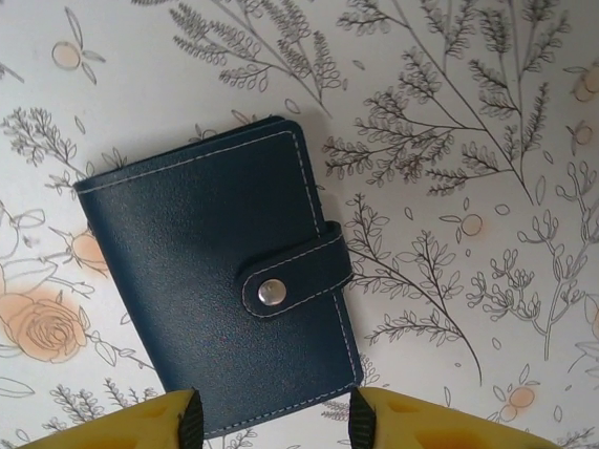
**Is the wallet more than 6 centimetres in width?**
Yes

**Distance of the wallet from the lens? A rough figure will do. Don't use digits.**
Fourteen centimetres

